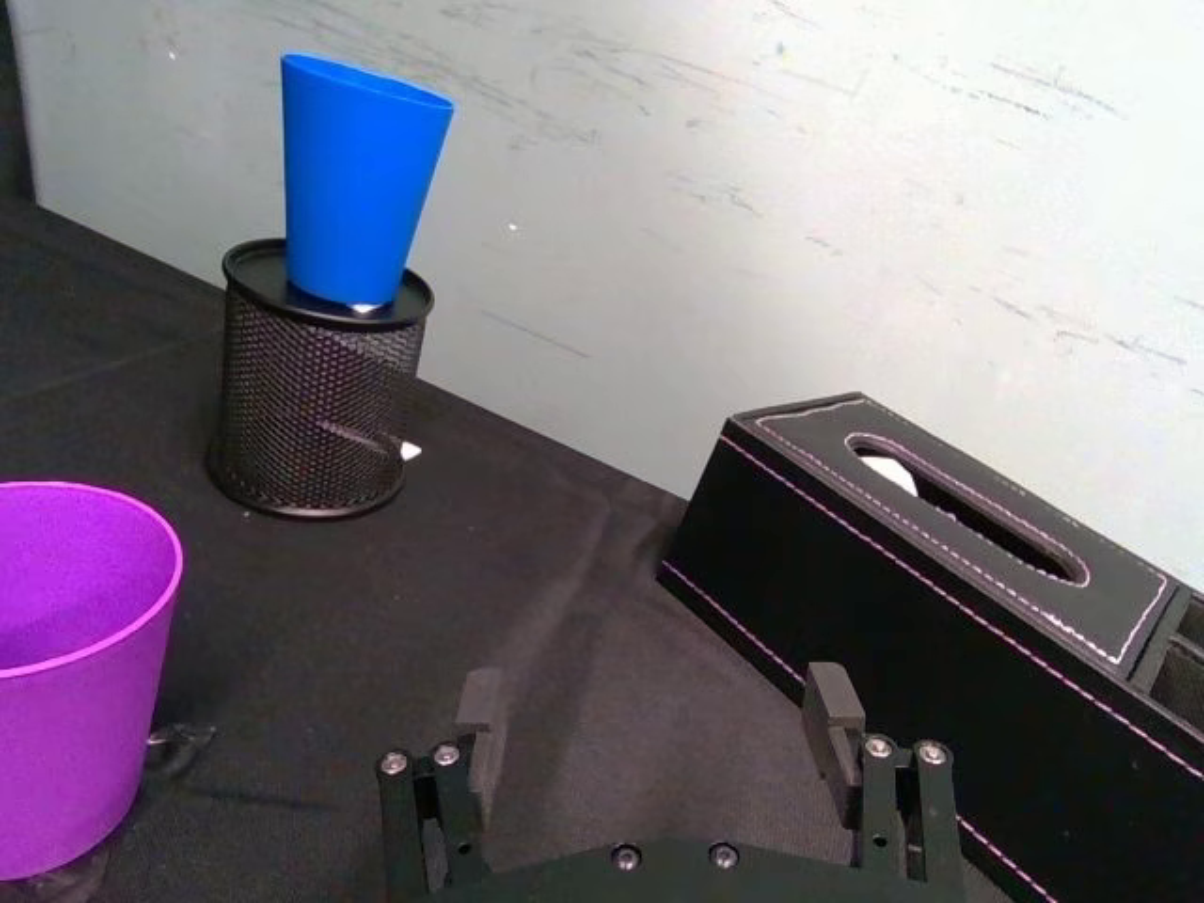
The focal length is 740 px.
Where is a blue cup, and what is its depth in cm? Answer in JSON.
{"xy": [365, 132], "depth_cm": 25.7}
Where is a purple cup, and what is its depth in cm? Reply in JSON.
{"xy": [89, 559], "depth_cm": 18.8}
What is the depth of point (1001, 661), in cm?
25.7
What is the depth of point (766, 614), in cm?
32.3
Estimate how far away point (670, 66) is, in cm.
59.7
